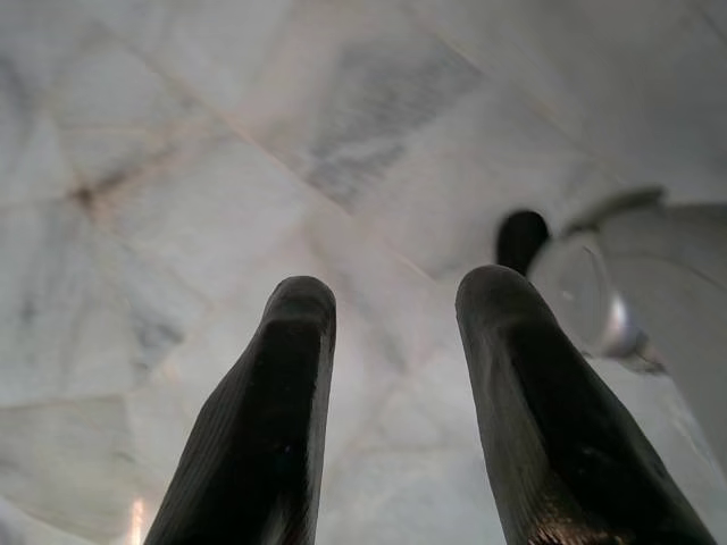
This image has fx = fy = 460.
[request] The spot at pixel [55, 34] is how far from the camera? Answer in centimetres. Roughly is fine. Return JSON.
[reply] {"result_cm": 73}
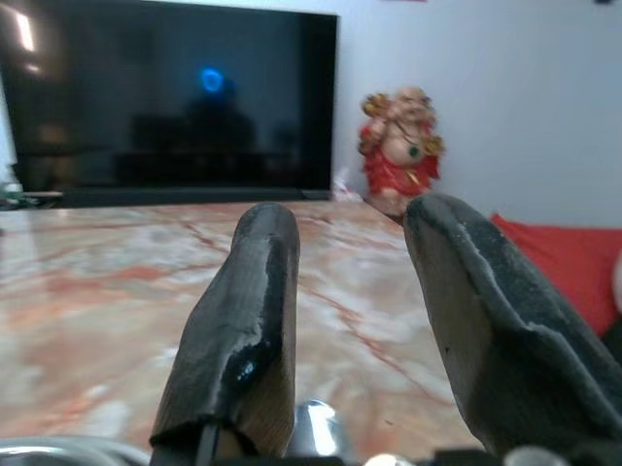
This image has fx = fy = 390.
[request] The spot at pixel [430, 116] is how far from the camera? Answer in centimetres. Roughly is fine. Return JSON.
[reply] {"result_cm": 145}
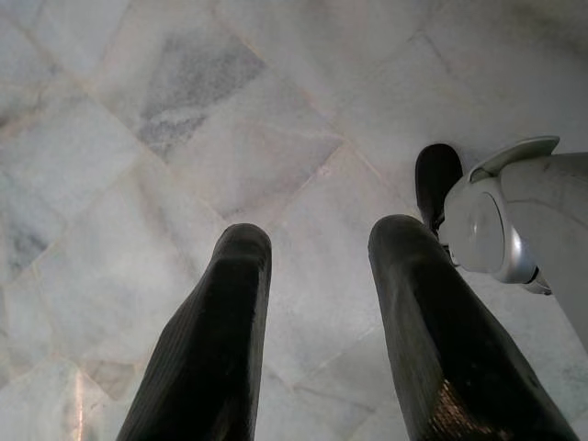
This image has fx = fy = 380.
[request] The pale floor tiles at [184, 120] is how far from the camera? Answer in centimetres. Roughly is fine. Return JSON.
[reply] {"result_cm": 65}
